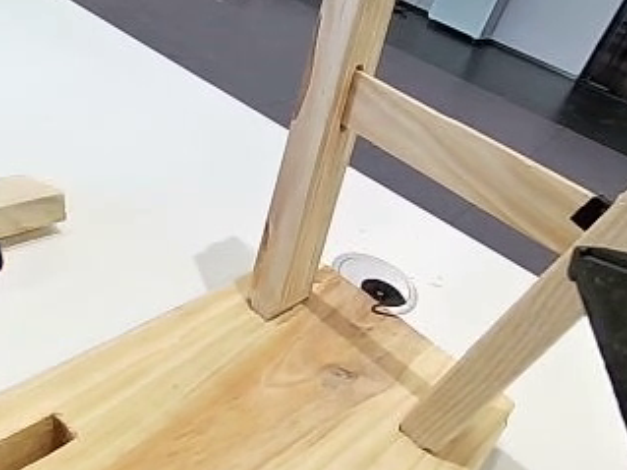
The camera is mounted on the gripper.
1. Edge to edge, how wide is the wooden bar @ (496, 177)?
25 millimetres.
